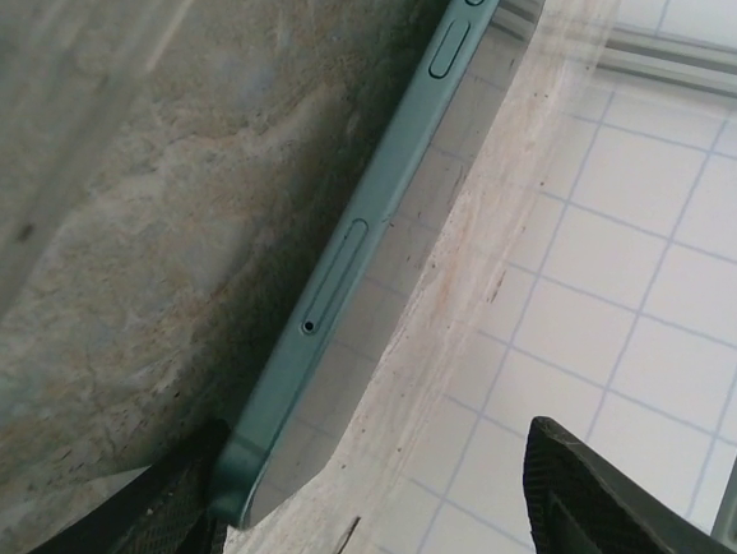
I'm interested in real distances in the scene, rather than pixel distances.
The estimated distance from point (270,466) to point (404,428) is 197 millimetres.
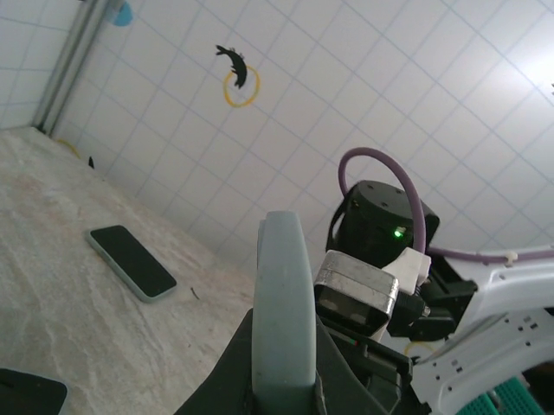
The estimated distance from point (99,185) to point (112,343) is 334 millimetres.
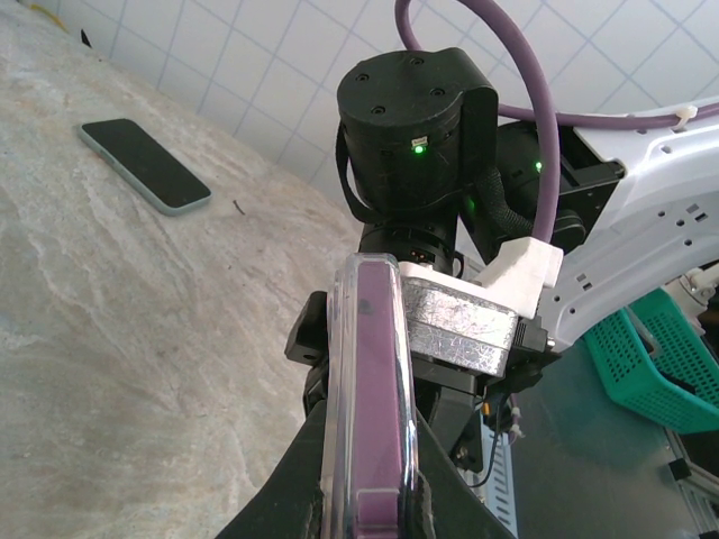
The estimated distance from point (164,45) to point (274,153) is 221 millimetres.
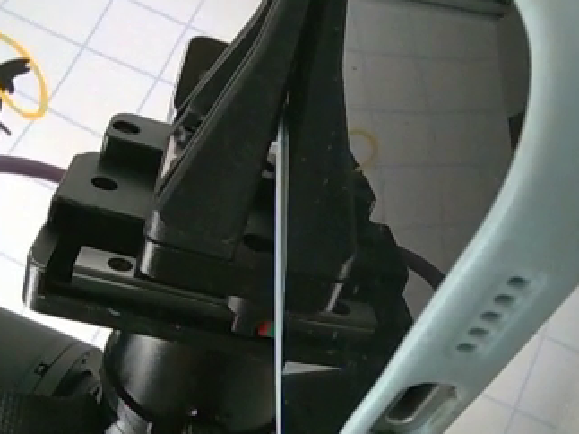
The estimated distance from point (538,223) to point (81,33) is 810 millimetres.
